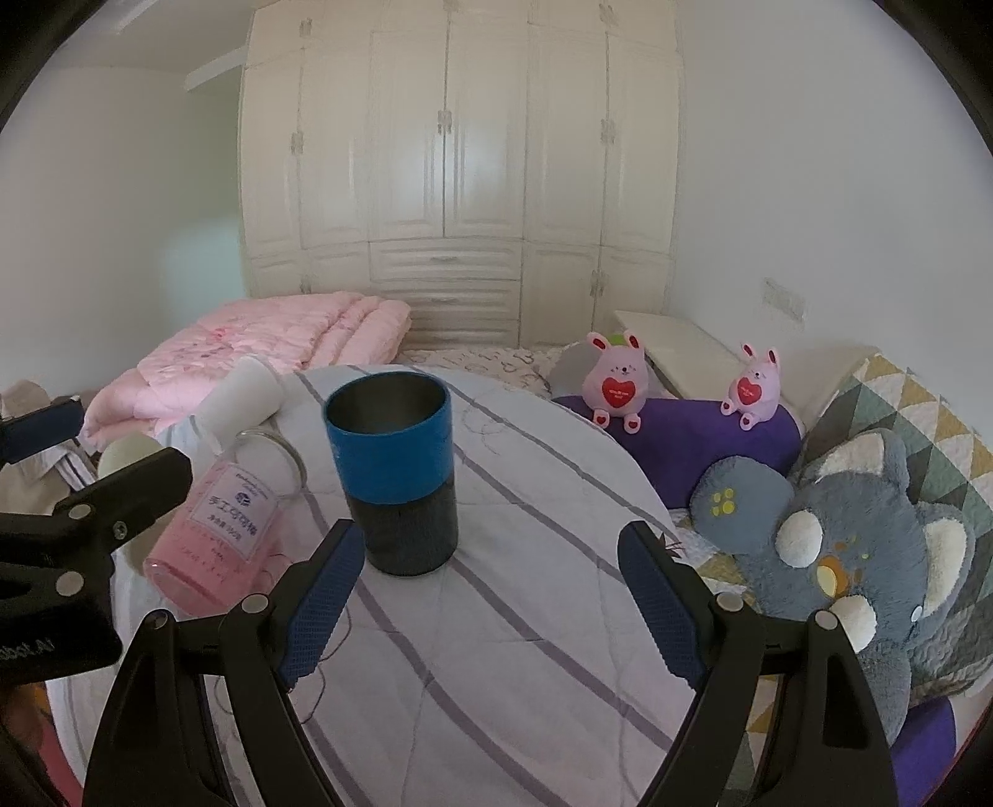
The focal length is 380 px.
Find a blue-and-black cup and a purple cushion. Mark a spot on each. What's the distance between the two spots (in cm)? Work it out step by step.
Blue-and-black cup: at (391, 475), depth ≈ 17.3 cm
Purple cushion: at (702, 441), depth ≈ 62.0 cm
Gap in the image plane ≈ 43.0 cm
Depth gap = 62.0 - 17.3 = 44.7 cm
Distance = √(gap in the image plane² + depth gap²) = √(43.0² + 44.7²) = 62.0 cm
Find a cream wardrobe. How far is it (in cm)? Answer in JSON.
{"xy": [460, 180], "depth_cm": 158.1}
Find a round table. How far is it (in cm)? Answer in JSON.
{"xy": [528, 559], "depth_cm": 22.9}
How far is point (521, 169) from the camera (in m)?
1.544
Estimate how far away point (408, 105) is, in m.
1.342
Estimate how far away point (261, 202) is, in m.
1.562
